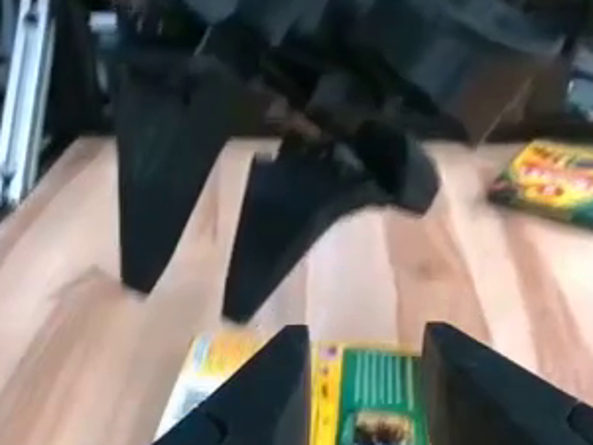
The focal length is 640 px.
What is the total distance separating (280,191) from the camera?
0.26 meters

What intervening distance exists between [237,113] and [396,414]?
12.6 centimetres

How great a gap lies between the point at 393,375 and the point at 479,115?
0.11m

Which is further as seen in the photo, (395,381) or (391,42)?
(395,381)

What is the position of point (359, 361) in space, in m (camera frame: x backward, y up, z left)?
(-0.261, -0.057, -0.026)

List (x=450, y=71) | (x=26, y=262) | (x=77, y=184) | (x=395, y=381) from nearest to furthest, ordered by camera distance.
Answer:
(x=450, y=71) → (x=395, y=381) → (x=26, y=262) → (x=77, y=184)

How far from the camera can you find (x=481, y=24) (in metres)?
0.19

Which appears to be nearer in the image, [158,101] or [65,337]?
[158,101]

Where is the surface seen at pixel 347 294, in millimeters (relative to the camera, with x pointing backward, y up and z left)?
(-323, -36, -26)

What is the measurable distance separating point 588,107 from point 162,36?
40.7 cm

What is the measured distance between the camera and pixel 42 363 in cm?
28.1

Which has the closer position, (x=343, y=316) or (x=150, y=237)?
(x=150, y=237)

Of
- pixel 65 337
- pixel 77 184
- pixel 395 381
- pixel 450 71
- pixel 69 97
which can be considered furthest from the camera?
pixel 69 97

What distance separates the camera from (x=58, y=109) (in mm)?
496

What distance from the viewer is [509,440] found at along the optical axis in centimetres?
7.0

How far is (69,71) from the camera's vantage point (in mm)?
487

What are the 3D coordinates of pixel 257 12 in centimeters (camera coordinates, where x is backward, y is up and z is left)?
(-18.1, 5.8, 1.1)

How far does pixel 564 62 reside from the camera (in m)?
0.48

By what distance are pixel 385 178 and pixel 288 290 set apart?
3.58 inches

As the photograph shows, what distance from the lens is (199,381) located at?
0.826 ft

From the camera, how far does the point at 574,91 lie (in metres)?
0.51

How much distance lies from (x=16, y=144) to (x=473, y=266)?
0.996 feet

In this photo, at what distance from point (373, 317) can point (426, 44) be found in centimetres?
15.2
